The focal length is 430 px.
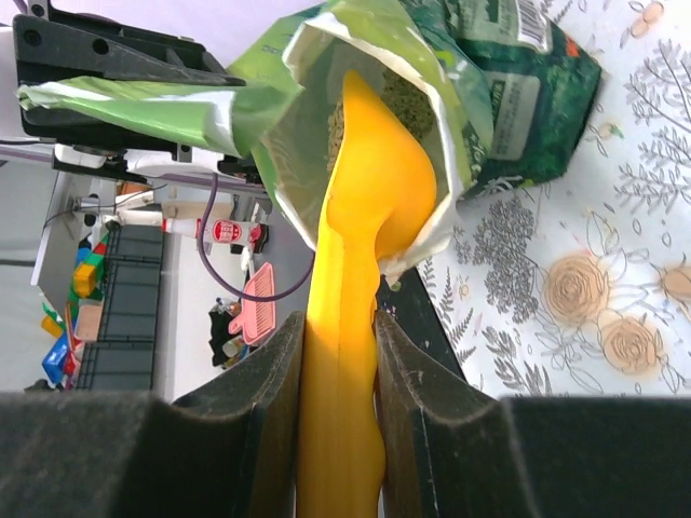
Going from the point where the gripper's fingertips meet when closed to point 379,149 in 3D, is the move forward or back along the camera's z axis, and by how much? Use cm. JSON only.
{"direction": "forward", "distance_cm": 1.9}

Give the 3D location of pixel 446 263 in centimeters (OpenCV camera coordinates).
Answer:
(8.1, 0.0, 34.4)

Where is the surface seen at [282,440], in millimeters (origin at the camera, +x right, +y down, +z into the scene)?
(-12, 34, 81)

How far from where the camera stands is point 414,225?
0.553 feet

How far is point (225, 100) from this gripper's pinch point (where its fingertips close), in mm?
91

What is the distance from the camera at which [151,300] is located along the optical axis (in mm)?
2623

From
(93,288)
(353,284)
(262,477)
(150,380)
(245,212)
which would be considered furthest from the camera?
(93,288)

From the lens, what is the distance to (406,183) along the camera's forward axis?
16.6 centimetres

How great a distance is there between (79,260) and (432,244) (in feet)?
9.984

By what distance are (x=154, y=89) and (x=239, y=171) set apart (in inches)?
11.34

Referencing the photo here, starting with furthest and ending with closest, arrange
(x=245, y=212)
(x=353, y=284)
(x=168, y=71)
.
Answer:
(x=245, y=212) > (x=168, y=71) > (x=353, y=284)

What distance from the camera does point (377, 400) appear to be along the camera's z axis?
11.7 centimetres

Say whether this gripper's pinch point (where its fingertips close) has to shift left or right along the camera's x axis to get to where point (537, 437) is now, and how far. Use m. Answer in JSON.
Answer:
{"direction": "right", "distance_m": 0.016}

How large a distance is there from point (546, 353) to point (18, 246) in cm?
362.9

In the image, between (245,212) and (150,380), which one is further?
(150,380)

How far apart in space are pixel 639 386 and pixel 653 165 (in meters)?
0.107

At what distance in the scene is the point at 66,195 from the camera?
870mm

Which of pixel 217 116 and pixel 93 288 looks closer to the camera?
pixel 217 116

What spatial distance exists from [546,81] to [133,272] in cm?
285.9

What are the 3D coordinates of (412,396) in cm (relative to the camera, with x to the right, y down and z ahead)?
(1.2, 2.3, 7.5)

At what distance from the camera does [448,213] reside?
169mm

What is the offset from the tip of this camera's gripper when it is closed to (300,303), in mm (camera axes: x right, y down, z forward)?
(-70, 44, 519)

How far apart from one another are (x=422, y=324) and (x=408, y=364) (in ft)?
0.933

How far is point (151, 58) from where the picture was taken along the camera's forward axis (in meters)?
0.221

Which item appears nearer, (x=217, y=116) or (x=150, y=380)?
(x=217, y=116)

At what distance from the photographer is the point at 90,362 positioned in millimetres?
2298

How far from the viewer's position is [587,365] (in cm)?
22.6
